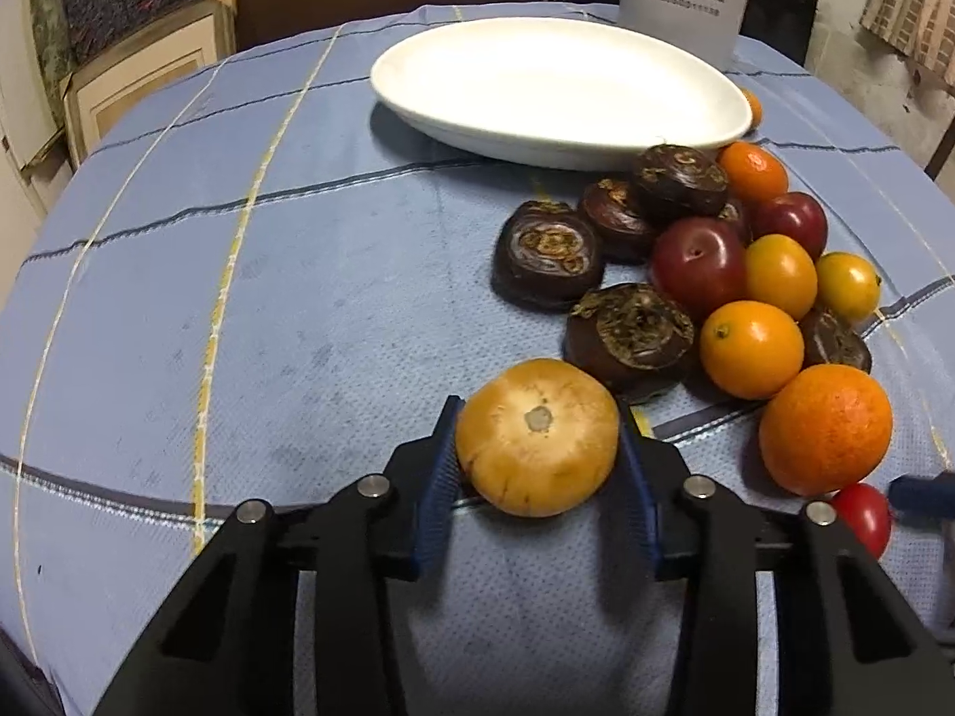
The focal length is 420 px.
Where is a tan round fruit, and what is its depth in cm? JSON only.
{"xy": [535, 438], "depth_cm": 9.5}
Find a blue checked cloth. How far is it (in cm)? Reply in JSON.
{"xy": [362, 313], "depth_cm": 15.1}
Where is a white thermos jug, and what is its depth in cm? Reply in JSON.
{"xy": [675, 9], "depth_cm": 32.6}
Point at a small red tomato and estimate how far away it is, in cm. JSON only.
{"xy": [855, 503], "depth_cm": 9.1}
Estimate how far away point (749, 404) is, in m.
0.138
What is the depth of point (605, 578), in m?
0.101
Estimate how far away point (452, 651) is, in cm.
8.4
